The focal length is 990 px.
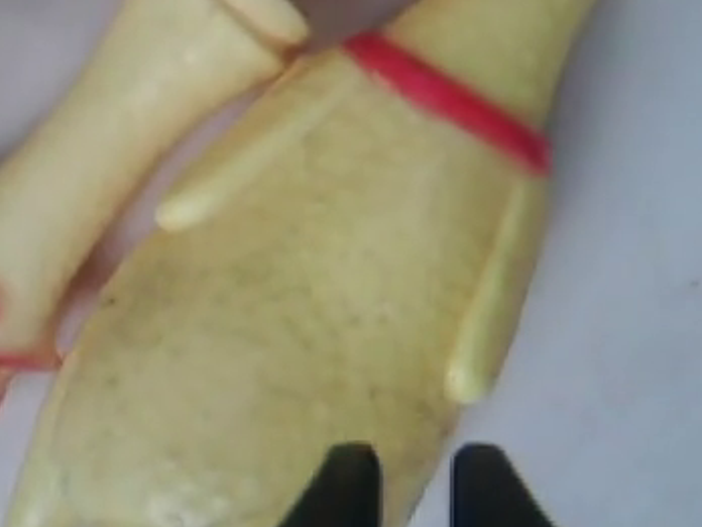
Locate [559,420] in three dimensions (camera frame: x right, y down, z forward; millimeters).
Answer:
(54, 41, 254)

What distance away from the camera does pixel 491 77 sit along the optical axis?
19.3cm

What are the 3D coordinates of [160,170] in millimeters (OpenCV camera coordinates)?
(-45, -22, 238)

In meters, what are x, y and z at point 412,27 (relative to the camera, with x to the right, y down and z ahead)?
(0.012, -0.047, 0.197)

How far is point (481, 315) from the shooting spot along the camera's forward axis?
0.192 metres

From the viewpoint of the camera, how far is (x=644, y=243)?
0.246m

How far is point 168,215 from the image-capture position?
0.197 m

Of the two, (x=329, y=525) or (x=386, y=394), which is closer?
(x=329, y=525)

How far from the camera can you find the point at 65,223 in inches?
8.88

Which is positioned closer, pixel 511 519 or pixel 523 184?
pixel 511 519

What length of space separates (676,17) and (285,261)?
12.2cm

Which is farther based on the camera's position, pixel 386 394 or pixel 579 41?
pixel 579 41

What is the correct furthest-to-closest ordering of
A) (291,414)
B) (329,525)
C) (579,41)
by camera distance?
(579,41) > (291,414) > (329,525)

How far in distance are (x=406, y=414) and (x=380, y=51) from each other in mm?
70

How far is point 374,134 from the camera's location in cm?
18.9

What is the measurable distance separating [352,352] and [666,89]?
11.3 cm

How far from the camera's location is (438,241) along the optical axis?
188mm

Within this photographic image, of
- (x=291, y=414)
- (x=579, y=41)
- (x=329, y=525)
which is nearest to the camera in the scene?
(x=329, y=525)

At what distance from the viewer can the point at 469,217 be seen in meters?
0.190

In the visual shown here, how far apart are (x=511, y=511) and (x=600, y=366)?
161 mm

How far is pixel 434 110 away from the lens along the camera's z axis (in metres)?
0.189

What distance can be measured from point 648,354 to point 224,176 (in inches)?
4.77

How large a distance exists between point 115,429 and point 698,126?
0.155 m
